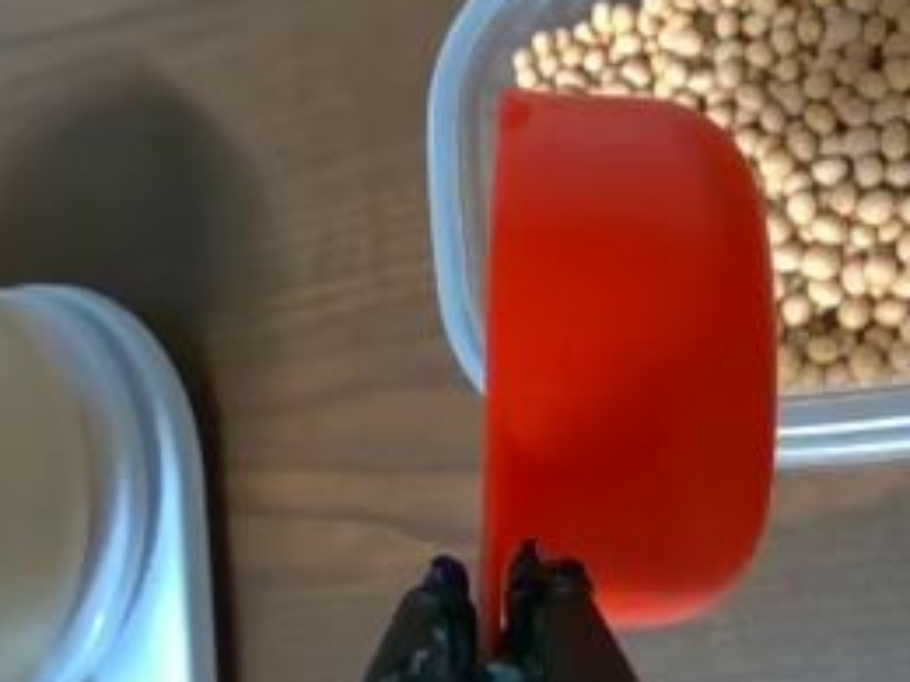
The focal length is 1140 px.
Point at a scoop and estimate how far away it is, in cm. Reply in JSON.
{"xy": [631, 299], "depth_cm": 10.2}
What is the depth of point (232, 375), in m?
0.38
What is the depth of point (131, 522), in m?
0.35
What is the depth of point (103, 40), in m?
0.44
